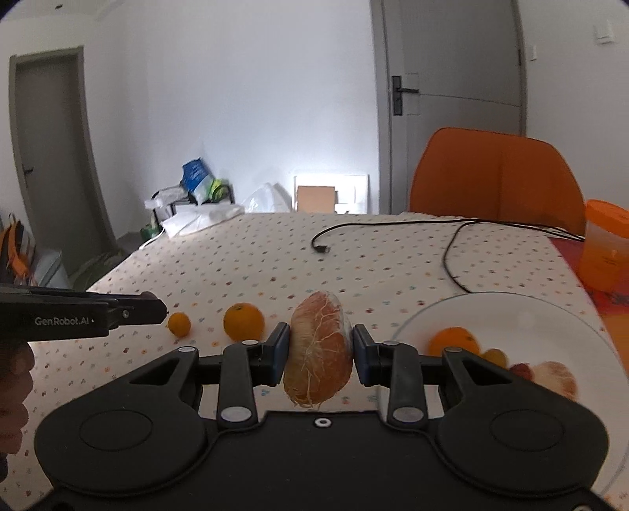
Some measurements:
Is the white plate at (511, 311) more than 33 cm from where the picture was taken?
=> No
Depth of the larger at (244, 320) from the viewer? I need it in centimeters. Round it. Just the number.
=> 25
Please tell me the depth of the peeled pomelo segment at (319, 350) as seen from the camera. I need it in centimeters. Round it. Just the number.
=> 11
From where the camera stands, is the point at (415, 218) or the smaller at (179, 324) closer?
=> smaller at (179, 324)
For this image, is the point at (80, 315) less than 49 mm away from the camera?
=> No
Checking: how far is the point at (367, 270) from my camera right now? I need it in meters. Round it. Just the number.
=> 0.36
